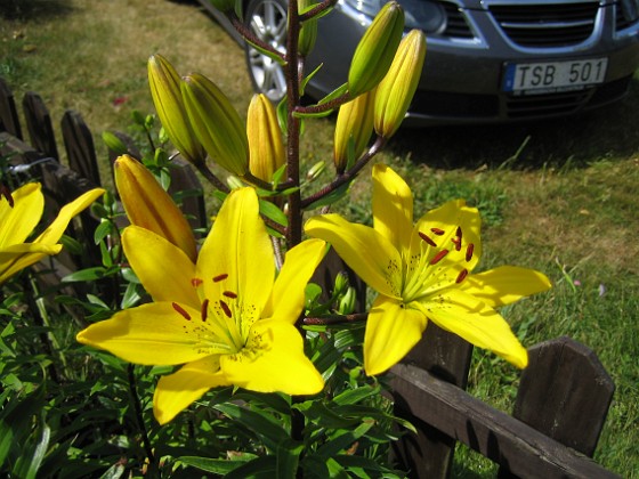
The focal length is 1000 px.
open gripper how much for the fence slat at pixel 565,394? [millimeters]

~87mm

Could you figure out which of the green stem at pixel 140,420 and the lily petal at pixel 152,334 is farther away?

The green stem

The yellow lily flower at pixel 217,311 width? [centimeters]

~16.1cm

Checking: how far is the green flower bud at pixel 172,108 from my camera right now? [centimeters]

~64.2cm

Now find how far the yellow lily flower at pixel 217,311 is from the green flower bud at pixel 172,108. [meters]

~0.136m

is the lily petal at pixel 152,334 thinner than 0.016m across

No

